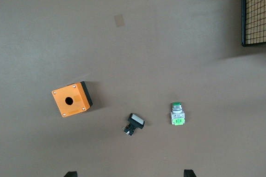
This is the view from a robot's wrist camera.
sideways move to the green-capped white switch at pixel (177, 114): Right by 107 mm.
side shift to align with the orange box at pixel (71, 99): Left by 187 mm.
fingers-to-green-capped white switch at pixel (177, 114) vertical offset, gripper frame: Up by 11 mm.
